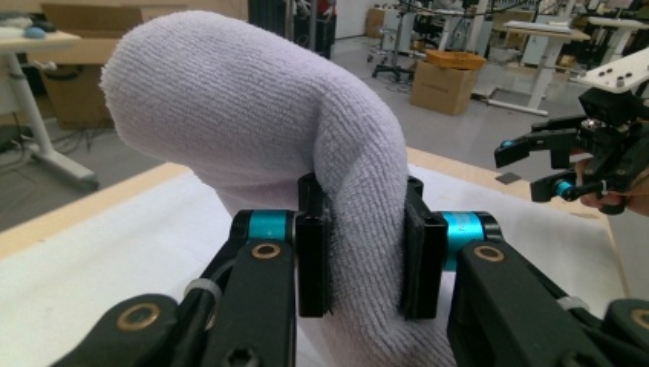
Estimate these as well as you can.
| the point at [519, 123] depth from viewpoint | 269 centimeters |
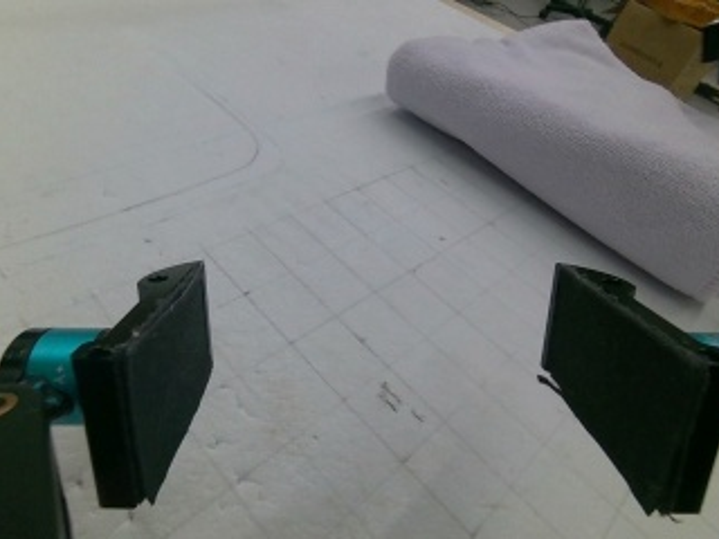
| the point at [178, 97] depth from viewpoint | 24 centimeters |
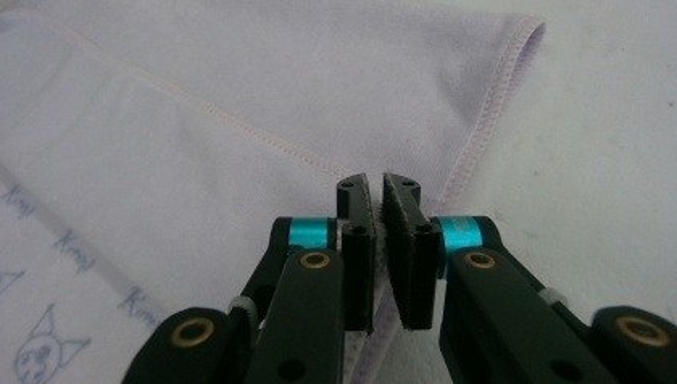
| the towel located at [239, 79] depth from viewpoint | 18 centimeters |
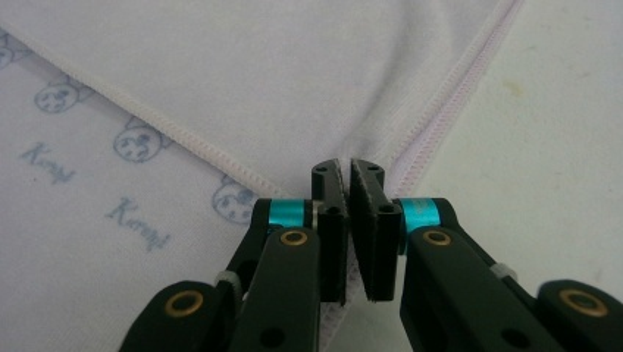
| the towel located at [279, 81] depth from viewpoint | 15 centimeters |
